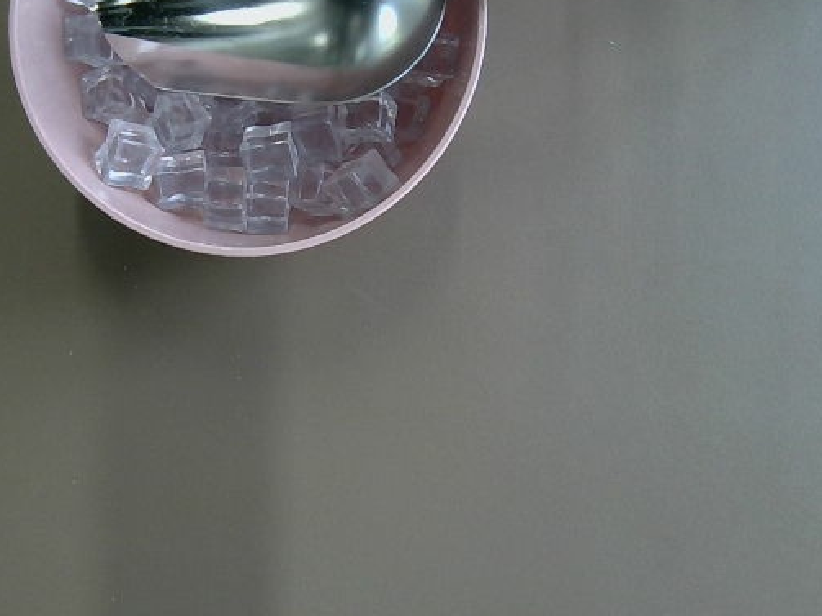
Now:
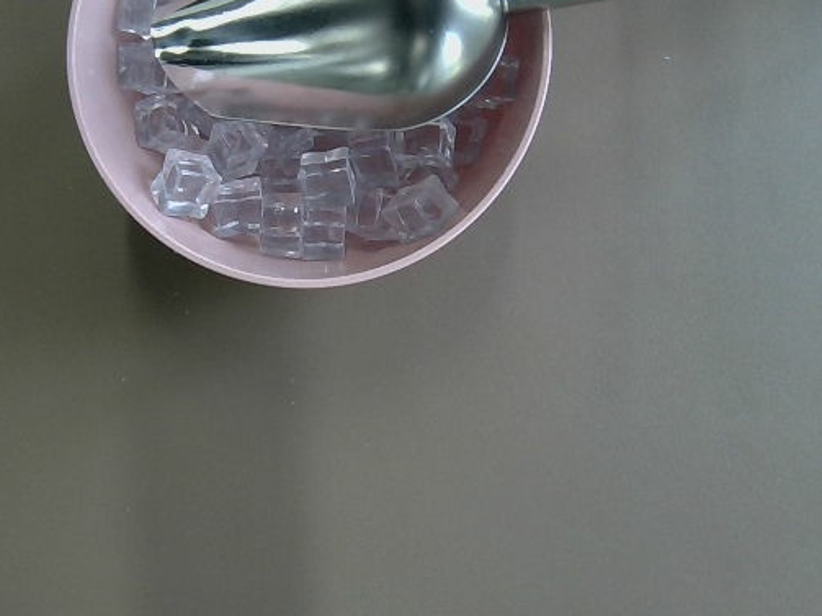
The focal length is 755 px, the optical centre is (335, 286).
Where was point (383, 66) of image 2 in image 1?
[322, 39]
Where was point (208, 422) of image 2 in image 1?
[156, 396]
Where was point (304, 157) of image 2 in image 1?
[248, 131]
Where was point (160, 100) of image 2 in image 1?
[107, 72]
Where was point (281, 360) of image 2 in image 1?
[229, 335]
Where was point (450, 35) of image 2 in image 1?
[385, 8]
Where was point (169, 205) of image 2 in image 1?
[111, 175]
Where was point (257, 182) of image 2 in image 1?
[201, 155]
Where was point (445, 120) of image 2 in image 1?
[384, 95]
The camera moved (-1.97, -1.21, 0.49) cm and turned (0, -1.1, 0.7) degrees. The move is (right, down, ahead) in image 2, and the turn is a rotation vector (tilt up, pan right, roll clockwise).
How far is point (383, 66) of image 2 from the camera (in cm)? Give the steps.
Match in image 1: (322, 39)
Lens distortion: small
With the camera's turn undone = (322, 39) rotated by (0, 1.1, -0.7) degrees = (333, 39)
Parallax in x = 333 - 383 = -50 px
Pixels from centre = 333 - 335 = -2 px
Depth = (focal length × move right - pixels from centre × move ahead) / parallax = (755 × (-1.97) - (-2) × 0.49) / (-50) = (-1487.35 - (-0.98)) / (-50) = -1486.37 / (-50) = 29.7 cm
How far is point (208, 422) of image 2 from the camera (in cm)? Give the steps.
Match in image 1: (156, 396)
Lens distortion: small
With the camera's turn undone = (156, 396) rotated by (0, 1.1, -0.7) degrees = (173, 398)
Parallax in x = 173 - 208 = -35 px
Pixels from centre = 173 - 335 = -162 px
Depth = (focal length × move right - pixels from centre × move ahead) / parallax = (755 × (-1.97) - (-162) × 0.49) / (-35) = (-1487.35 - (-79.38)) / (-35) = -1407.97 / (-35) = 40.2 cm
